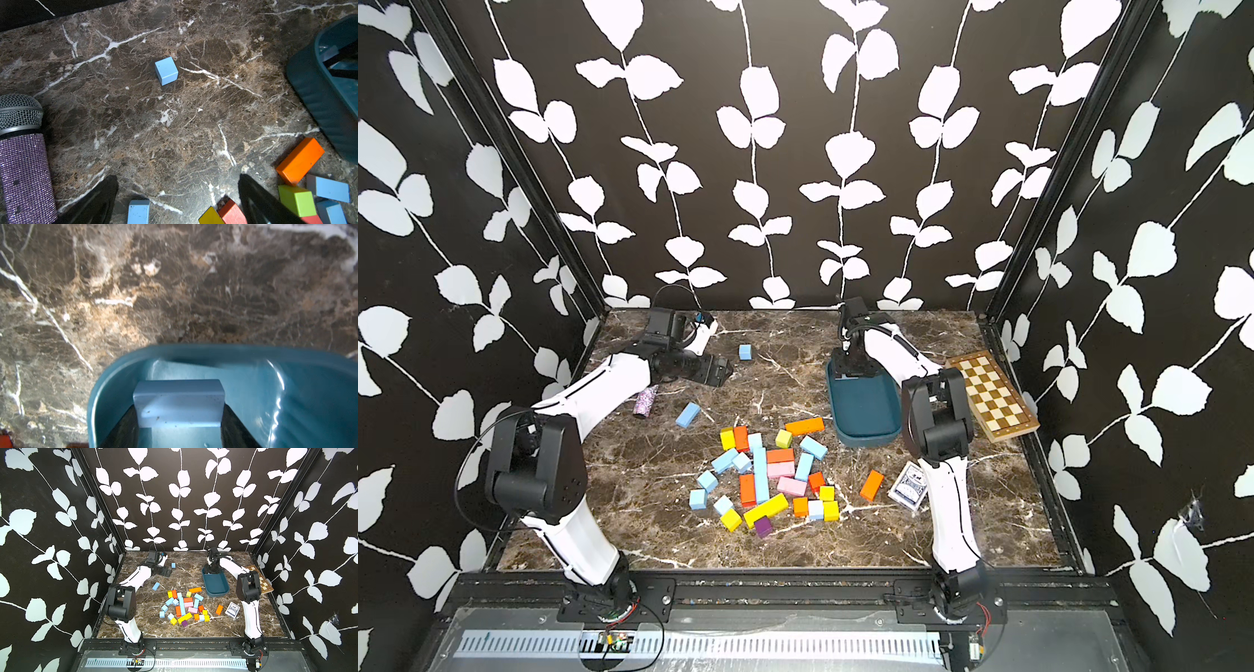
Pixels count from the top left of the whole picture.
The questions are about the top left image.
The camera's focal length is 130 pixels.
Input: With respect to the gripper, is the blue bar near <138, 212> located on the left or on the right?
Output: left
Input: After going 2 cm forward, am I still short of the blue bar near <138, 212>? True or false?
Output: True.
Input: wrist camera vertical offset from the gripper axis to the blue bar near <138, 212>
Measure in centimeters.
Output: down 11.3
